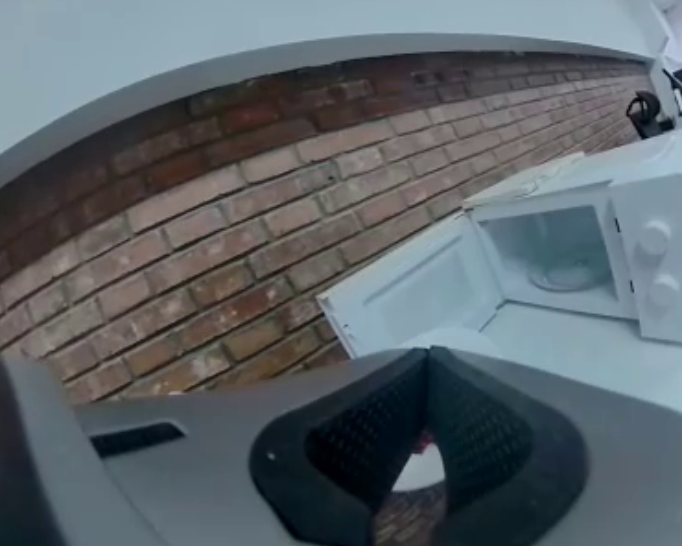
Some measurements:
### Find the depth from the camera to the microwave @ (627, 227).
21.7 cm

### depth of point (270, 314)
59.2 cm

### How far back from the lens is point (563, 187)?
31.0 cm

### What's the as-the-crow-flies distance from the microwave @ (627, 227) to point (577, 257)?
30.6 cm

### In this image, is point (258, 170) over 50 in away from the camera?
No

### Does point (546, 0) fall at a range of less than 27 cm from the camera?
No

